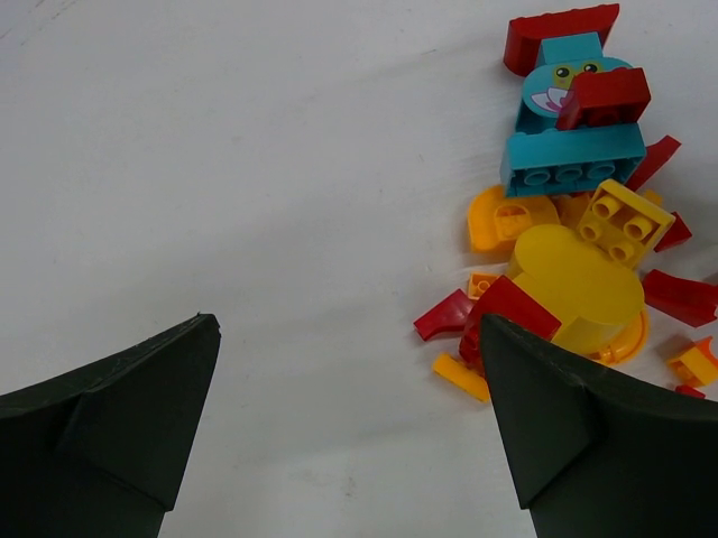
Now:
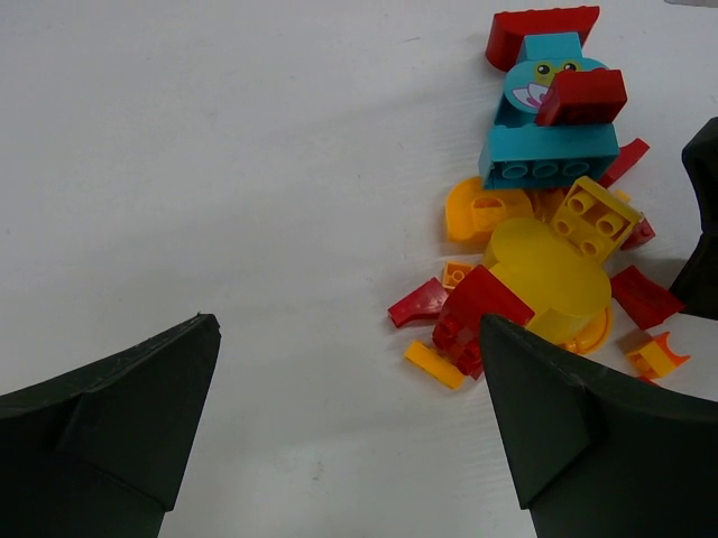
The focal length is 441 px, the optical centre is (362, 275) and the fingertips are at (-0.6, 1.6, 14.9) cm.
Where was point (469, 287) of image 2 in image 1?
[490, 298]
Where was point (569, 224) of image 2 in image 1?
[595, 229]
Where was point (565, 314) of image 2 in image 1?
[595, 322]
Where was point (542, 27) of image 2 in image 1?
[559, 30]
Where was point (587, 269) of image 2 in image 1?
[617, 275]
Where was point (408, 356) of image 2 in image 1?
[436, 370]
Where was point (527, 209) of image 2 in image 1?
[553, 215]
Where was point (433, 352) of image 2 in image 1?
[461, 365]
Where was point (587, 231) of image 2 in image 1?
[615, 235]
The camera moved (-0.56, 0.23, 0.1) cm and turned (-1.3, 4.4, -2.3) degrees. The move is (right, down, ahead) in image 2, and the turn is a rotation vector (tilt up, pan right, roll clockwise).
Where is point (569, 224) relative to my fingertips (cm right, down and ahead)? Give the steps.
Same point in image 1: (595, 229)
Lens distortion: small
Without the rotation = (595, 229) rotated by (1.3, -4.4, 2.3) degrees = (556, 229)
Disparity in x = 556 − 569 = -13 px
Pixels from centre = 556 − 362 = 194 px
Depth = (focal length × move right − pixels from centre × move ahead) ÷ disparity = (441 × (-0.56) − 194 × 0.1) ÷ (-13) = (-246.96 − 19.4) ÷ (-13) = -266.36 ÷ (-13) = 20.5 cm
Right of the camera = (x − centre x) × depth ÷ focal length = (569 − 362) × 20.5 ÷ 441 = 9.6 cm
Down from the camera = (y − centre y) × depth ÷ focal length = (224 − 275) × 20.5 ÷ 441 = -2.4 cm
Offset = (right, down, depth) − fingertips = (9.6, -2.4, 20.5) − (-0.6, 1.6, 14.9) = (10.2, -4.0, 5.6) cm
Between the fingers? no
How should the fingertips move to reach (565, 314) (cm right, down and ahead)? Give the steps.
Same point in image 1: (595, 322)
Lens distortion: small
Without the rotation = (595, 322) rotated by (1.3, -4.4, 2.3) degrees = (551, 319)
Disparity in x = 551 − 565 = -14 px
Pixels from centre = 551 − 362 = 189 px
Depth = (focal length × move right − pixels from centre × move ahead) ÷ disparity = (441 × (-0.56) − 189 × 0.1) ÷ (-14) = (-246.96 − 18.9) ÷ (-14) = -265.86 ÷ (-14) = 19.0 cm
Right of the camera ≈ 8.9 cm
Down from the camera ≈ 1.7 cm
Offset = (right, down, depth) − fingertips = (8.9, 1.7, 19.0) − (-0.6, 1.6, 14.9) = (9.5, 0.1, 4.1) cm
Between the fingers? no
